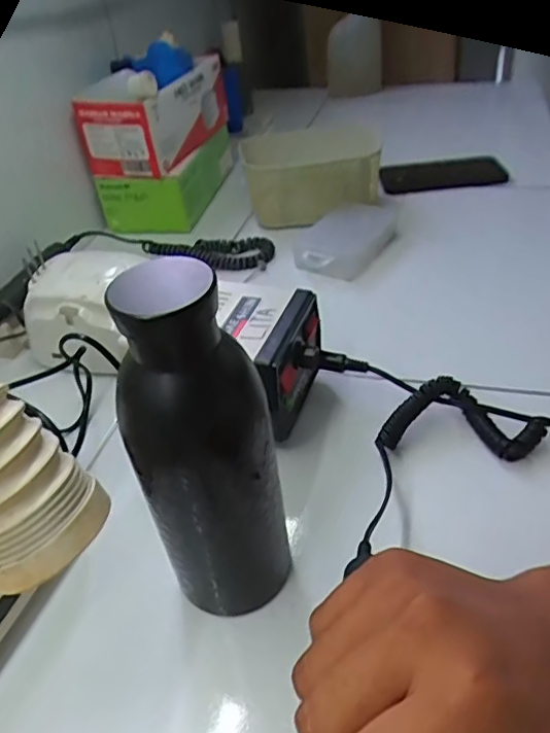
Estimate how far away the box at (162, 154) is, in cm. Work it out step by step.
Endpoints: (145, 69), (145, 234)
Real span ~ 21.9 cm
Span in the image = 234 - 69 = 165 px
Focal length ~ 580 px
Distance = focal length * real span / span in the image = 580 * 21.9 / 165 = 77.0 cm
